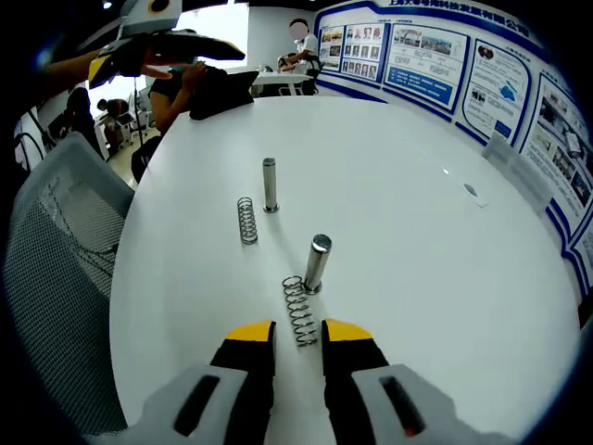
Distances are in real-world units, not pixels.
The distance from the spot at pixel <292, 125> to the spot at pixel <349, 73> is 335.3 centimeters.
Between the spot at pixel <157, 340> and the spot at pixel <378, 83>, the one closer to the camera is the spot at pixel <157, 340>.
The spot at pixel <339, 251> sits 17.2 centimeters from the camera.
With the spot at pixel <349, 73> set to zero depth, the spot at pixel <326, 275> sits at -234.2 centimeters.
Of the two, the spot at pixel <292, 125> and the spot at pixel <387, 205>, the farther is the spot at pixel <292, 125>.
